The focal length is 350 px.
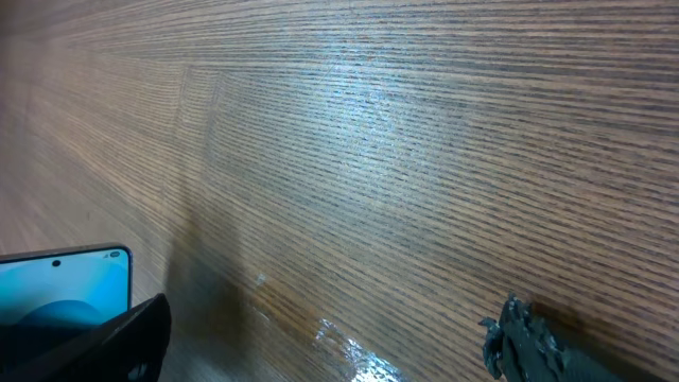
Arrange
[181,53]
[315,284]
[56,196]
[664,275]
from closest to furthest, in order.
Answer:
1. [664,275]
2. [315,284]
3. [181,53]
4. [56,196]

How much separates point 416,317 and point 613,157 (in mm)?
71

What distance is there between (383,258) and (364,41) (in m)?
0.080

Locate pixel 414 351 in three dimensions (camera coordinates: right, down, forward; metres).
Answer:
(0.026, 0.053, 0.112)

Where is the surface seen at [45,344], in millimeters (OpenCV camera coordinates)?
(-123, 65, 144)

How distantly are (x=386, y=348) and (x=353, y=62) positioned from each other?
10.5cm

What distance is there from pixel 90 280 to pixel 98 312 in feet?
0.050

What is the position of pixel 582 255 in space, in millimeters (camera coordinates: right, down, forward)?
(63, 17, 87)

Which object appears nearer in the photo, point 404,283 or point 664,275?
point 664,275

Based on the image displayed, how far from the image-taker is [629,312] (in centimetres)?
8.1

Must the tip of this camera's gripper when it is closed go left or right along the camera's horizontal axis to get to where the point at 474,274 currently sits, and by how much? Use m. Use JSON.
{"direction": "right", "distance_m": 0.041}

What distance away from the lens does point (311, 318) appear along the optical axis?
13.8 cm

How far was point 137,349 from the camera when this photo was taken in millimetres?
81

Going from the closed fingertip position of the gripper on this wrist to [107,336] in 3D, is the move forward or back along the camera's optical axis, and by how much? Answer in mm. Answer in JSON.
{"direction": "back", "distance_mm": 24}

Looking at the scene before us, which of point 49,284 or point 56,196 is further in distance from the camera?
point 56,196

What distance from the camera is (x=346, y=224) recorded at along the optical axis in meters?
0.130

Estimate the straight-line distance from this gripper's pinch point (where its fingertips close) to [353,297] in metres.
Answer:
0.033

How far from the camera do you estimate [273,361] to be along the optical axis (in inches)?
5.90

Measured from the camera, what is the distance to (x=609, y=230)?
84 mm

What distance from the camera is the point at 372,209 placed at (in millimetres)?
124

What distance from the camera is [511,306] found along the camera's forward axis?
9.1 centimetres

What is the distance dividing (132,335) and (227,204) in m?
0.100

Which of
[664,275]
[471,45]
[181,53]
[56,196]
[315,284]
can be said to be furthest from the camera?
[56,196]

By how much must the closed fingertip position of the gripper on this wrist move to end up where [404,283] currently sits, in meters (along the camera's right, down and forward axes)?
(0.023, -0.003, 0.020)

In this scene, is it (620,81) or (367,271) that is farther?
(367,271)

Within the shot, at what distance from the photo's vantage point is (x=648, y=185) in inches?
3.14

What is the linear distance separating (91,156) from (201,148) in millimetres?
163
